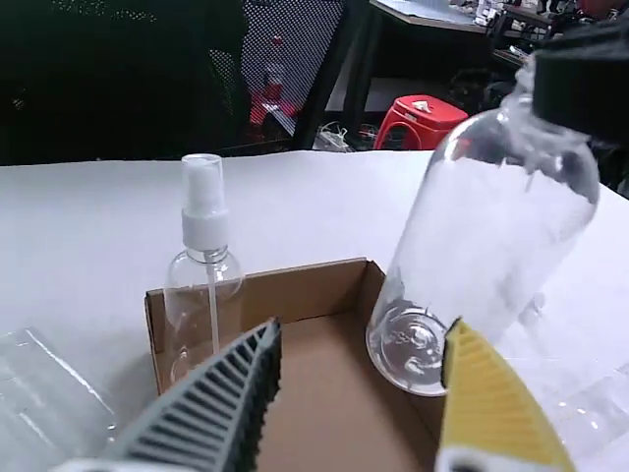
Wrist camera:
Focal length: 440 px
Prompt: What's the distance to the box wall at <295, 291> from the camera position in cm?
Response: about 32.6 cm

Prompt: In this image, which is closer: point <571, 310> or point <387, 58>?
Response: point <571, 310>

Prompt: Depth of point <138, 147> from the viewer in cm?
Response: about 67.5 cm

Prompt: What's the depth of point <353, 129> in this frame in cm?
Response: about 258.4 cm

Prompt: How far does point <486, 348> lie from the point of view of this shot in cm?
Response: about 11.5 cm

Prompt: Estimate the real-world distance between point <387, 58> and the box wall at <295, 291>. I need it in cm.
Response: about 247.4 cm

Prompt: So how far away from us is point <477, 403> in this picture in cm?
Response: about 9.6 cm

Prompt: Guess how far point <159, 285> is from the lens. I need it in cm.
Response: about 36.7 cm

